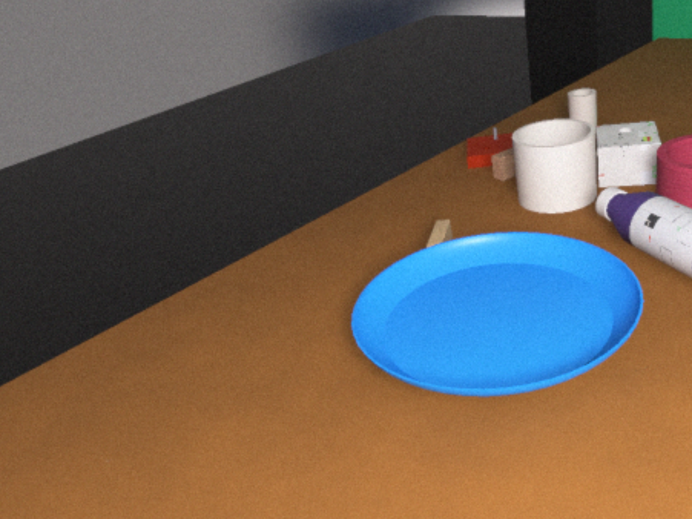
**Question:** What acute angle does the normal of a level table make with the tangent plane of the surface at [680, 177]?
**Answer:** 0 degrees

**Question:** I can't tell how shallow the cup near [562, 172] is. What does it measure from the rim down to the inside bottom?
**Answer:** 65 millimeters

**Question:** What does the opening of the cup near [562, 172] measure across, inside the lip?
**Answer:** 74 millimeters

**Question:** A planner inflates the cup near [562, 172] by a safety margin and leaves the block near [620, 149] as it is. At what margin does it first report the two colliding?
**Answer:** 5 millimeters

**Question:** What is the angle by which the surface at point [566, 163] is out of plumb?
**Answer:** 1 degree

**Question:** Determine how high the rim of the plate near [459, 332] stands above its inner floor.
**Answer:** 20 millimeters

